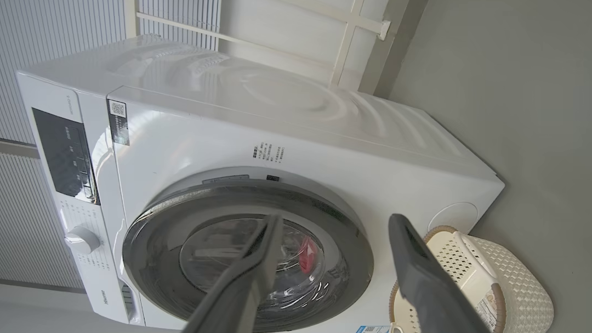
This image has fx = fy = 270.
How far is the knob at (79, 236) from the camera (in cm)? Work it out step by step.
True size ≈ 5.4 cm
Edges: (73, 228), (91, 251)
Apparent size = √((91 − 73)² + (251 − 228)²) = 29 px
Distance from the camera = focal length × true size / apparent size = 270 × 5.4 / 29 = 50.3 cm
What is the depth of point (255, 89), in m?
0.578
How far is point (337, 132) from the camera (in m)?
0.503
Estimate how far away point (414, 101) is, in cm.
100.4
